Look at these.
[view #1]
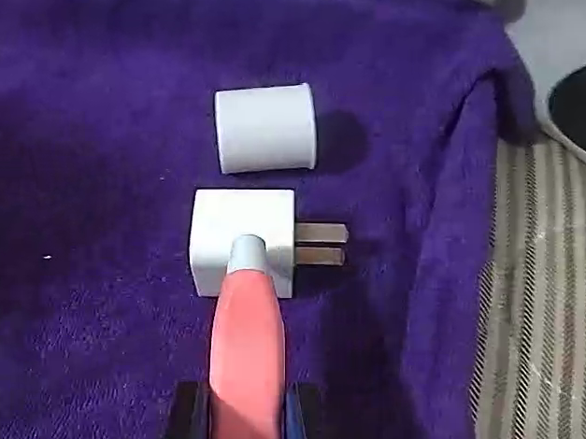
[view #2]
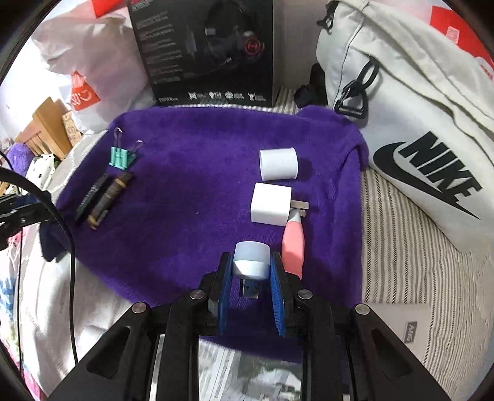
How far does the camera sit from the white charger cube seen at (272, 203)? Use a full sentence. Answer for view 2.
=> The camera is separated from the white charger cube seen at (272, 203) by 5.4 inches.
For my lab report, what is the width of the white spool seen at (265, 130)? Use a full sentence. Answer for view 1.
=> From the image, the width of the white spool seen at (265, 130) is estimated at 1.3 inches.
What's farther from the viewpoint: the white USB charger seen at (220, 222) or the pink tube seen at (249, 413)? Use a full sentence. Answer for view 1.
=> Of the white USB charger seen at (220, 222) and the pink tube seen at (249, 413), the camera is farther from the white USB charger.
